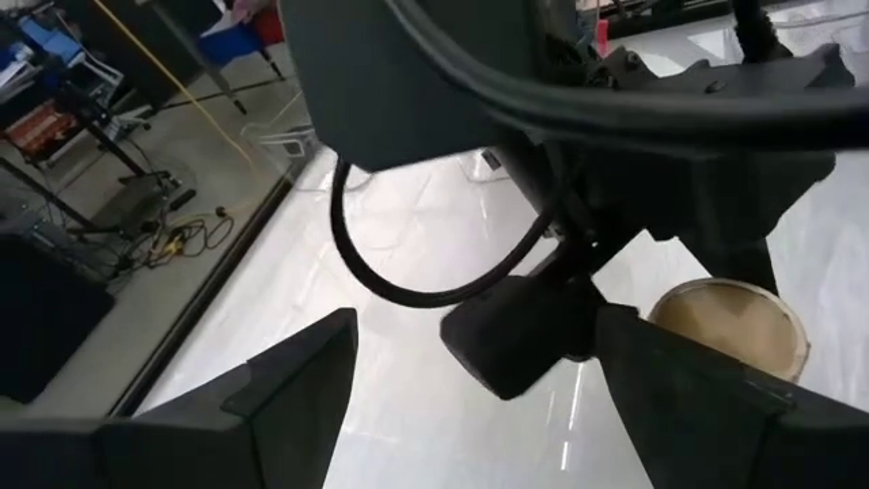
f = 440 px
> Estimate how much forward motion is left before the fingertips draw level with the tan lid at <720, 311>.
7.2 centimetres
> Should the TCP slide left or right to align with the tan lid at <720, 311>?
Right
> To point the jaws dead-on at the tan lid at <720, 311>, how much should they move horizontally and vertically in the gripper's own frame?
Right: 11.1 centimetres, down: 3.4 centimetres
